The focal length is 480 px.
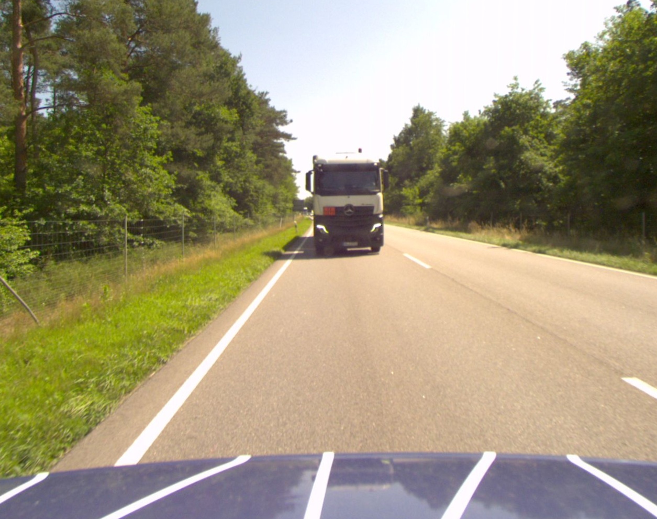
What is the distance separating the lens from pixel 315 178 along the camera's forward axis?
16.7 meters

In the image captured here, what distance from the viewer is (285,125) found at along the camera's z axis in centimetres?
7201

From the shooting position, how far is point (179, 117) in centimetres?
2830

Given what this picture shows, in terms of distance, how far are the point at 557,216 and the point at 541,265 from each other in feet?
57.3

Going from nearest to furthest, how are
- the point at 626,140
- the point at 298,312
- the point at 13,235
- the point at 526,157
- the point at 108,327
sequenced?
1. the point at 108,327
2. the point at 298,312
3. the point at 13,235
4. the point at 626,140
5. the point at 526,157

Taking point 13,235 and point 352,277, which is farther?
point 13,235

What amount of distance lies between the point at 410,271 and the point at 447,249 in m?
6.89

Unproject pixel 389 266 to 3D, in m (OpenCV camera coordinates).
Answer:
(1.76, 0.19, 13.97)

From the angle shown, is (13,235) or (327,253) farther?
(327,253)

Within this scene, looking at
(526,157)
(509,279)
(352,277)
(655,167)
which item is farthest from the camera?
(526,157)

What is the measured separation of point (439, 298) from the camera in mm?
8818

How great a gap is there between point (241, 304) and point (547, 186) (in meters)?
25.9

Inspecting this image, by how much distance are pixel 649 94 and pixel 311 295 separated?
15840 millimetres

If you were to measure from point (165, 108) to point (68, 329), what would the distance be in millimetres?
20313

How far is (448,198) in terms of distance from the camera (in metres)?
46.4

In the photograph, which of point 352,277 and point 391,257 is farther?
point 391,257

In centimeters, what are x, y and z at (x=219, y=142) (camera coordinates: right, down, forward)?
(-675, -720, 2874)

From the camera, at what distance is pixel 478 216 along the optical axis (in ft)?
108

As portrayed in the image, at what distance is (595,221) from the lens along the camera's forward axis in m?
23.9

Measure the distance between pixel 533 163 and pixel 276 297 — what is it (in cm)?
2521

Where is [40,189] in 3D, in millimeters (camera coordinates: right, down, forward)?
(-11534, -2795, 18849)

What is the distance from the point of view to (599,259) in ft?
43.9

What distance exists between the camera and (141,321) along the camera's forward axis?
7.33 metres
